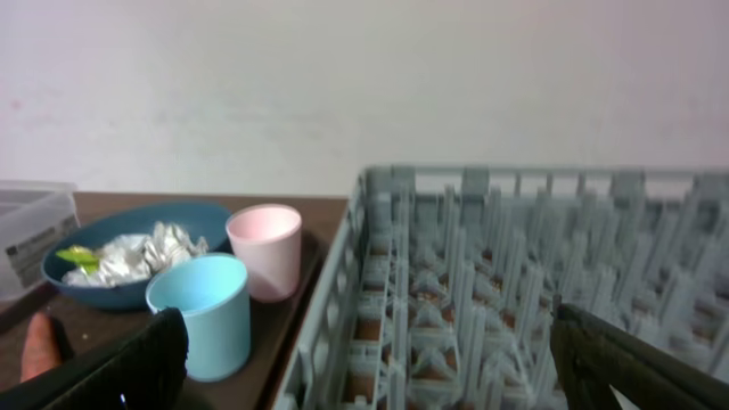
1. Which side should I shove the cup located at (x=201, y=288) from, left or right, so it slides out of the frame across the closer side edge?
right
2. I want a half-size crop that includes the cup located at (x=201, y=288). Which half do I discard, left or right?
right
